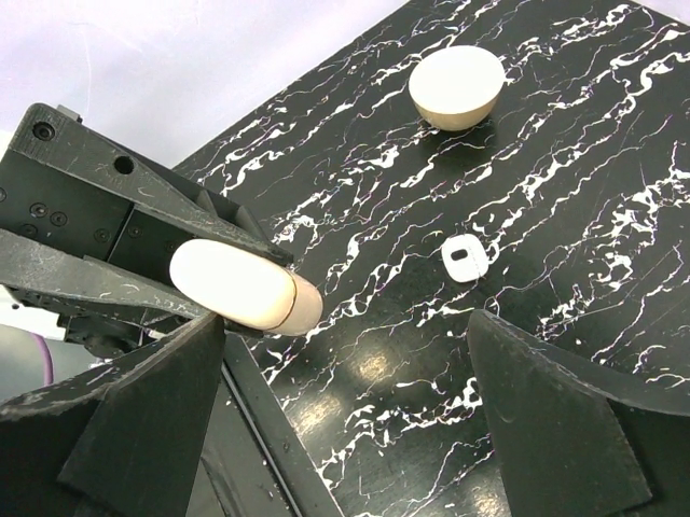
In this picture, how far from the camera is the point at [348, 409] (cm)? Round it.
45 cm

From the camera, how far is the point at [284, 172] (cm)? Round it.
61 cm

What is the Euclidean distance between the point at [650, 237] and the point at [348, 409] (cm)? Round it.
37 cm

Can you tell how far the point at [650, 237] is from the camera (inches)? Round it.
18 in

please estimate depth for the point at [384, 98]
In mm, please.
622 mm

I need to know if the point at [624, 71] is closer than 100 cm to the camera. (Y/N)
Y

